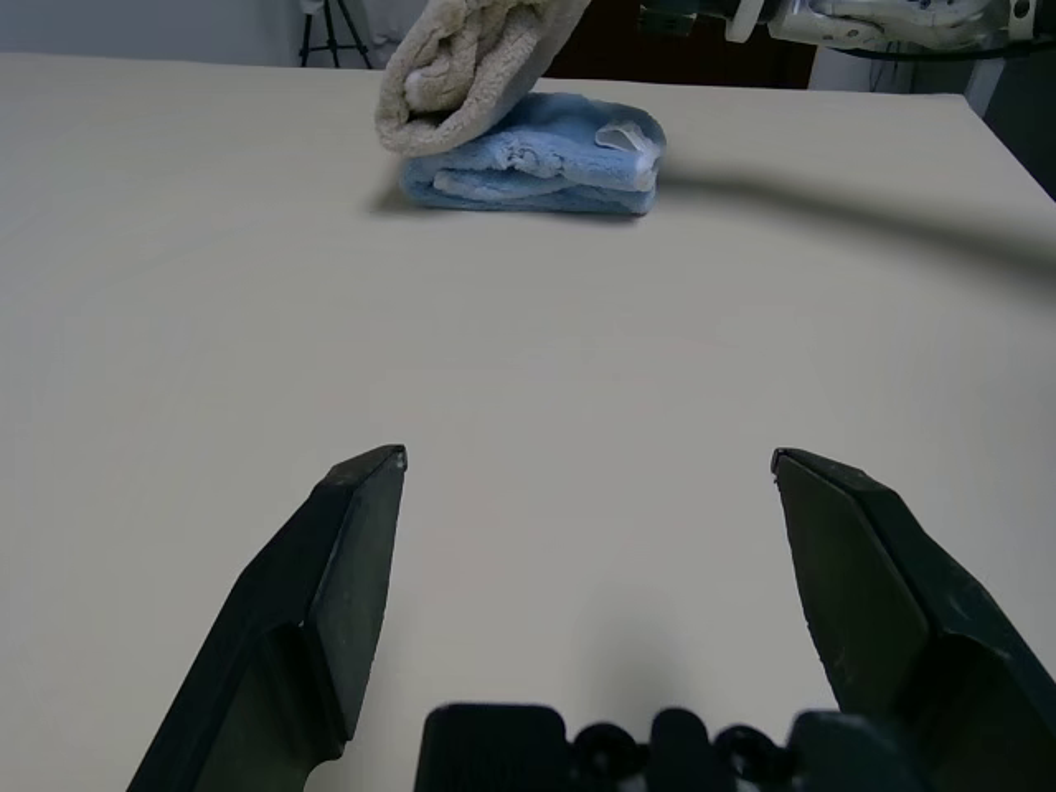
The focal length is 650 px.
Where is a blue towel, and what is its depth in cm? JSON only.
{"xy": [566, 152], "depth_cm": 41.9}
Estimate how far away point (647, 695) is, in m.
0.18
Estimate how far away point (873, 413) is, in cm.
27.8
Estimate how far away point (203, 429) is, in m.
0.28
